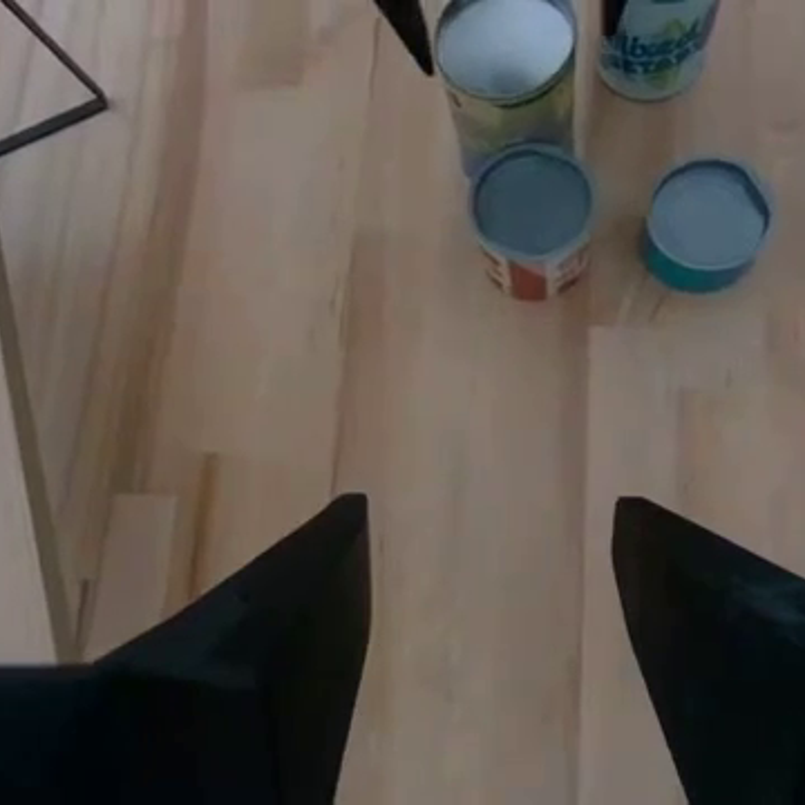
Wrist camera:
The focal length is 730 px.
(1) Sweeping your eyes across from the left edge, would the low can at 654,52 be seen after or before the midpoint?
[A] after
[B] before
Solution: [A]
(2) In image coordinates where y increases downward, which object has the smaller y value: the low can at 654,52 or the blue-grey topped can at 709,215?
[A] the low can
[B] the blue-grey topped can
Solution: [A]
